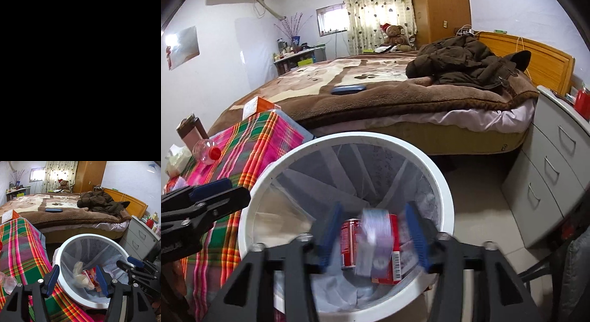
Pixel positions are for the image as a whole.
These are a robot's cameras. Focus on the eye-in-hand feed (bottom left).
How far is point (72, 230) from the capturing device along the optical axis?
1.820ft

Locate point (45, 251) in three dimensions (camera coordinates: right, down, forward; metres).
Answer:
(-0.191, 0.054, 0.388)

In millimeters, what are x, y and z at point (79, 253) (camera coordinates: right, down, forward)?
(-5, 49, 302)

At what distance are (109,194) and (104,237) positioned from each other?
1.546m

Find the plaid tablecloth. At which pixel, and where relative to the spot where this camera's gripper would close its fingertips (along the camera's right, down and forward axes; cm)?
[20,250], offset (-15.9, -2.2, 3.4)

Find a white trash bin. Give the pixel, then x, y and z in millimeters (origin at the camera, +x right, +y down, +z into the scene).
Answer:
(90, 237), at (38, -13, 279)

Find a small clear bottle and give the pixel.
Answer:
(6, 281)

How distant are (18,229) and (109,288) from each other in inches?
12.77

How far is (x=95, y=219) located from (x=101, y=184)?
5.806 ft

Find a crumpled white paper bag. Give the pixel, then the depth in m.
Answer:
(79, 274), 0.268 m

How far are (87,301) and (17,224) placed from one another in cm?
35.9

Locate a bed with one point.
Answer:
[56, 213]

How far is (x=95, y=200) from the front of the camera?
28.01 inches

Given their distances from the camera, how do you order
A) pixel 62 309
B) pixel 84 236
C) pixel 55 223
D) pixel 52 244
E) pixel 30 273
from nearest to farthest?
pixel 62 309 → pixel 30 273 → pixel 84 236 → pixel 55 223 → pixel 52 244

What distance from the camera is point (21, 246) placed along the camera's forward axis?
0.172 meters

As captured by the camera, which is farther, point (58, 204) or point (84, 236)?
point (58, 204)

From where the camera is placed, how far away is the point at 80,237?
0.258 meters

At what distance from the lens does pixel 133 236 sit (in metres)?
0.688

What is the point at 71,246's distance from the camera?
246 millimetres

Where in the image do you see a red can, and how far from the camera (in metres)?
(89,276), 0.273 metres

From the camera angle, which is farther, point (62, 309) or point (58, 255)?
point (58, 255)

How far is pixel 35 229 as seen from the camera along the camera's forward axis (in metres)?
0.389

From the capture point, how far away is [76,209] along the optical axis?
0.617 meters
